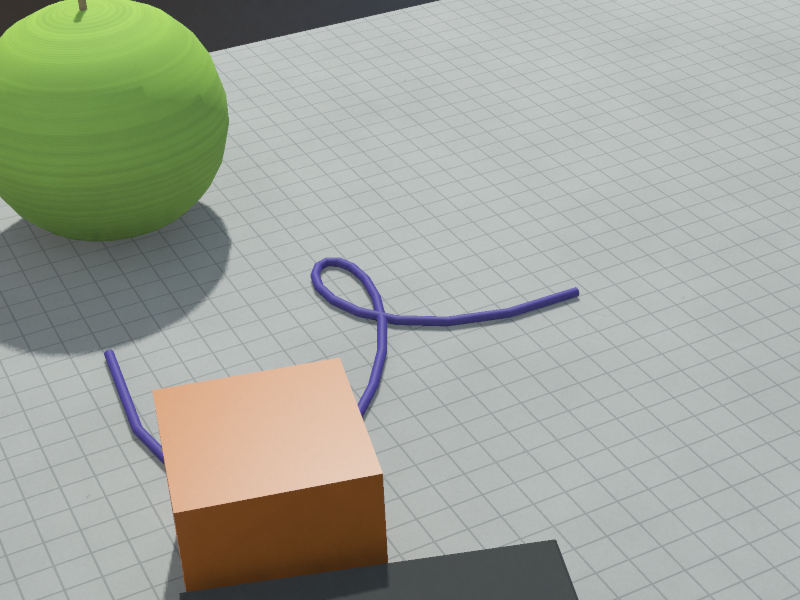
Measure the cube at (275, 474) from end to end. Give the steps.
Real size ≈ 4.5 cm
Opposite edges: (169, 492), (376, 458)
Size in the image = sqrt((376 - 169)^2 + (492 - 458)^2) = 210 px
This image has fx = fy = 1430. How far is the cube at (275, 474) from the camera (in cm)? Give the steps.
Depth = focal length * real size / size in the image = 1430 * 4.5 / 210 = 30.6 cm
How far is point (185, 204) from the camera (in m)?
0.47
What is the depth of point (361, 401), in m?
0.40
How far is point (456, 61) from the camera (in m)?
0.60
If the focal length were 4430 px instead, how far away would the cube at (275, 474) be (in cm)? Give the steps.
Depth = focal length * real size / size in the image = 4430 * 4.5 / 210 = 94.9 cm
